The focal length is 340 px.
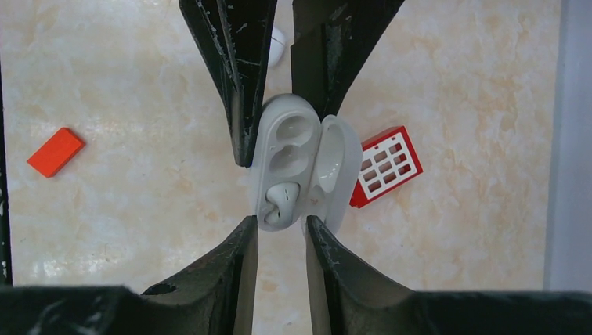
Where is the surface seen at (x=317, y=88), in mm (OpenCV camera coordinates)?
(9, -33, 140)

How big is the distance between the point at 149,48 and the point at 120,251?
9.01 inches

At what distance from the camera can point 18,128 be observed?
345 mm

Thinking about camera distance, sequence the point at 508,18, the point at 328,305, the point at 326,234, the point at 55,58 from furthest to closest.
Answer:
the point at 508,18 → the point at 55,58 → the point at 326,234 → the point at 328,305

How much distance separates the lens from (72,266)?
1.192 feet

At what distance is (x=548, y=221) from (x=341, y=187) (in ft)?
1.778

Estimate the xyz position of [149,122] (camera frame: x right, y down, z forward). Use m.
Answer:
(-0.163, -0.050, 0.375)

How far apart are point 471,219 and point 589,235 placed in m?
0.182

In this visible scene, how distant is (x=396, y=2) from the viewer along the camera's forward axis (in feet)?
0.371

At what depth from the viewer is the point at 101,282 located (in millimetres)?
371

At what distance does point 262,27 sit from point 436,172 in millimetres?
414

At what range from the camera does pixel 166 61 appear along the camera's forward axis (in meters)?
0.376

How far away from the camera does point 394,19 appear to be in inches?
17.21

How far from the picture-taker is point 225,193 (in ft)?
1.306

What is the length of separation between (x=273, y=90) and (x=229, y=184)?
4.84 inches

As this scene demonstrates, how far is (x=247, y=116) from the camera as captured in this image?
0.420ft

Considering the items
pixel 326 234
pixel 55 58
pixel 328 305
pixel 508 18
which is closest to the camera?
pixel 328 305

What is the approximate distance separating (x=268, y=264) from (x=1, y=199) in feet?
0.969

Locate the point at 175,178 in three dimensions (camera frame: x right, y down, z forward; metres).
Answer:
(-0.137, 0.013, 0.384)

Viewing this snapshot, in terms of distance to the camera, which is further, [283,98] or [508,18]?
[508,18]

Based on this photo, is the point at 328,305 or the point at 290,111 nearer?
the point at 328,305

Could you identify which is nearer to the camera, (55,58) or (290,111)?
(290,111)

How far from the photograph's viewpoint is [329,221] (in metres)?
0.141
